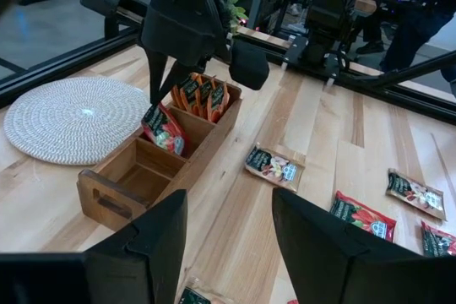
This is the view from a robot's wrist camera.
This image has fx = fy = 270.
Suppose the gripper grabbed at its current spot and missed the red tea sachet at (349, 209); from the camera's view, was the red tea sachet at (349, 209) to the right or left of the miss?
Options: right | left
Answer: right
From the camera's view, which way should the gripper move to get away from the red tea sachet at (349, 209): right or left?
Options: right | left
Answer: left
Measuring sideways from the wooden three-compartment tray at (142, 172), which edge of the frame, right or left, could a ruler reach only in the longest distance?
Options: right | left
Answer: right
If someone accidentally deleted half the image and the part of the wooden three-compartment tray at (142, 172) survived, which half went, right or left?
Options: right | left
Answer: right
